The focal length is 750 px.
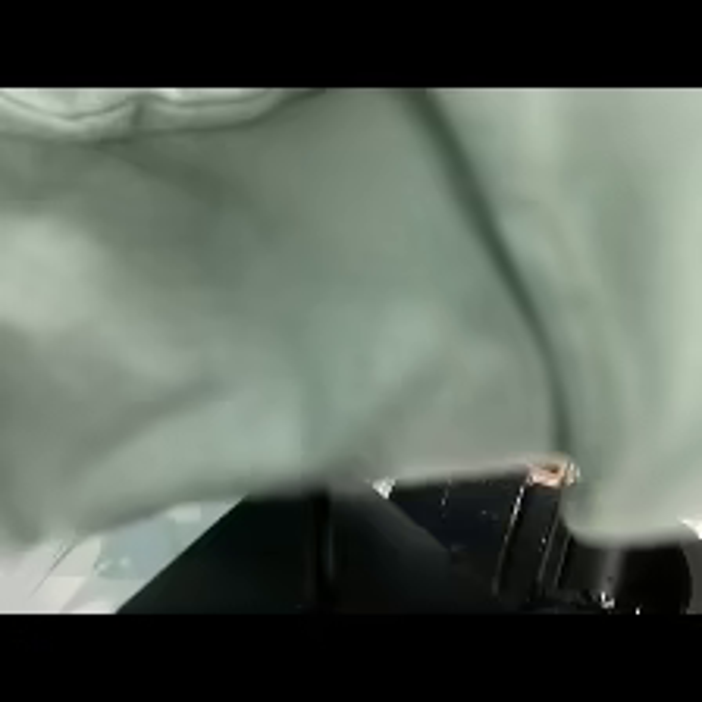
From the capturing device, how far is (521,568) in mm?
411

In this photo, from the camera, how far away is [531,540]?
1.359 feet

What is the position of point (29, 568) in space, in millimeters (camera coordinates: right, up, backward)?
(-73, -50, -184)

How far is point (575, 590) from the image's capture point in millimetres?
406

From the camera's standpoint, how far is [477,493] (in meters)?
0.426

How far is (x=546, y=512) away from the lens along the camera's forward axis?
0.419m

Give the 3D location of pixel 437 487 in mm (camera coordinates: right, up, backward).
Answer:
(63, -71, -430)

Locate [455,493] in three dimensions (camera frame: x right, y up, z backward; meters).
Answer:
(0.073, -0.074, -0.427)

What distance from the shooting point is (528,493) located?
1.393 feet

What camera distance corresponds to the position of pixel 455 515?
1.390ft

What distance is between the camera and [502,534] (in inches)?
16.43

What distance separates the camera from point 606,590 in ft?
1.322
